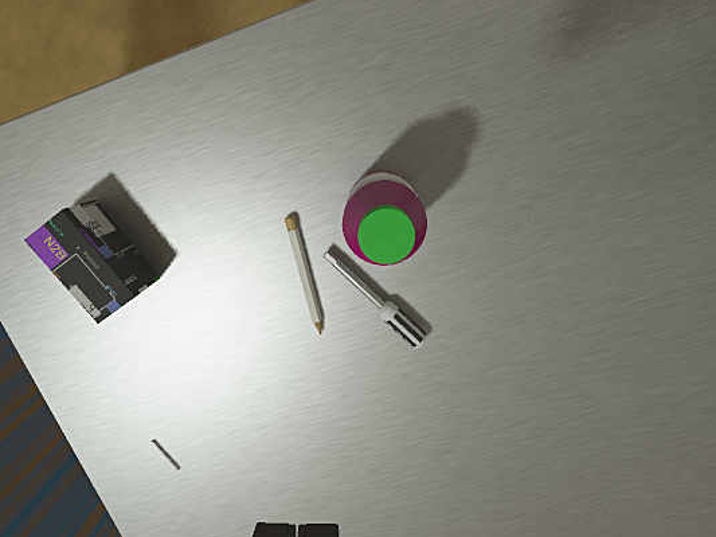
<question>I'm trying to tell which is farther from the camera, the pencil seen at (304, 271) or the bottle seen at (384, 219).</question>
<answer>The pencil sits farther back.</answer>
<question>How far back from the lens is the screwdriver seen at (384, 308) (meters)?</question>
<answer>0.368 m from the camera.</answer>
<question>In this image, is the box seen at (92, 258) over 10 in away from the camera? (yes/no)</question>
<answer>yes</answer>
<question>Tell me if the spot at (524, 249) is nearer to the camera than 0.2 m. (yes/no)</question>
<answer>no</answer>
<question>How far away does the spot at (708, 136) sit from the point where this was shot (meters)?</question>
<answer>About 0.342 m.</answer>
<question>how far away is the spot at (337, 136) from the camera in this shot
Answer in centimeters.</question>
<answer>It's 34.6 cm away.</answer>
